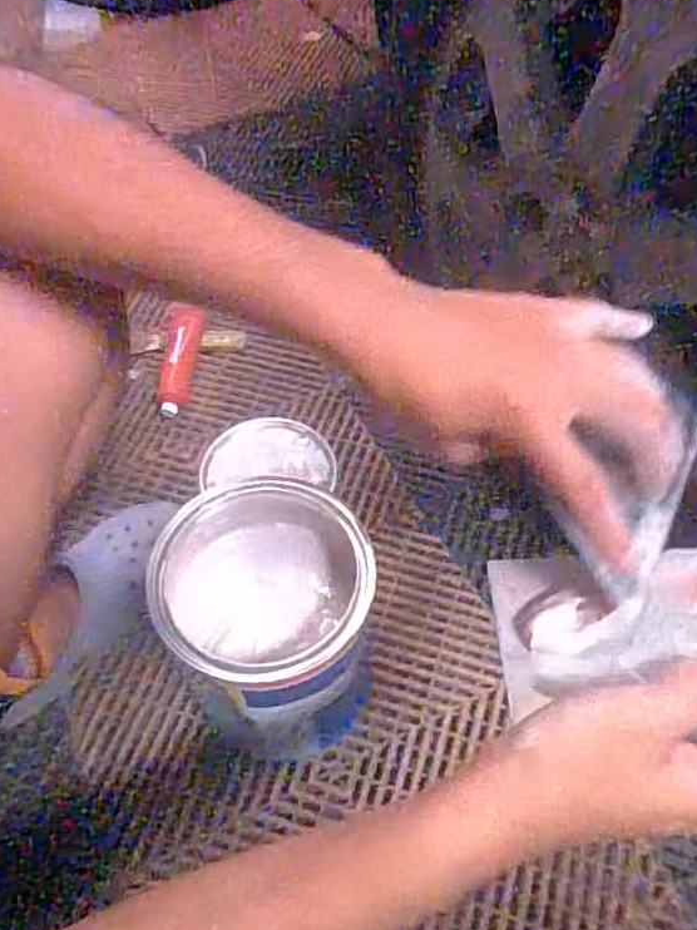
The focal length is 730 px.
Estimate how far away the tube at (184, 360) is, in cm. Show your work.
Endpoints: (187, 305), (171, 417)
True size ≈ 13.9 cm
Size in the image = sqrt((187 - 171)^2 + (417 - 305)^2) = 113 px
Distance from the camera = focal length * true size / size in the image = 730 * 13.9 / 113 = 89.8 cm
